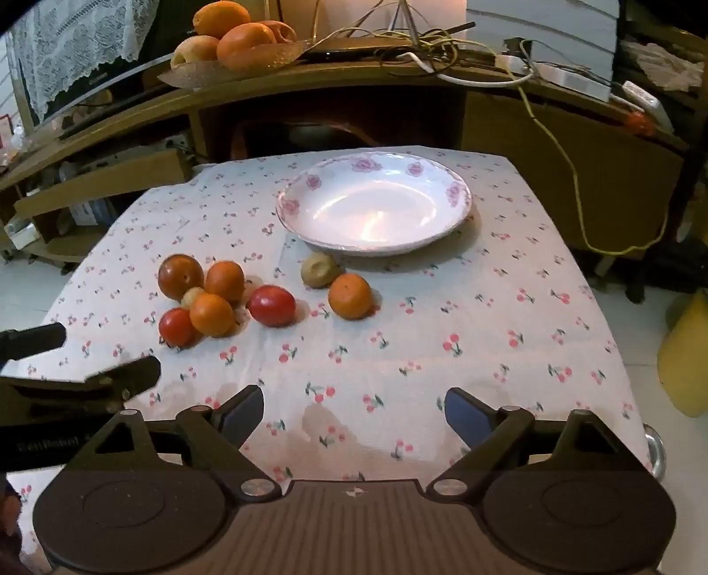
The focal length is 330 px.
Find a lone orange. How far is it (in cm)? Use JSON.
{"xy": [351, 295], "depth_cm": 22.5}
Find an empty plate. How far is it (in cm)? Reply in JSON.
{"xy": [460, 212], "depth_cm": 26.4}
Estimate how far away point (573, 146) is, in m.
0.365
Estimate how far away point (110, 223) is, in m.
0.629
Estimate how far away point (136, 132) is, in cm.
46.6
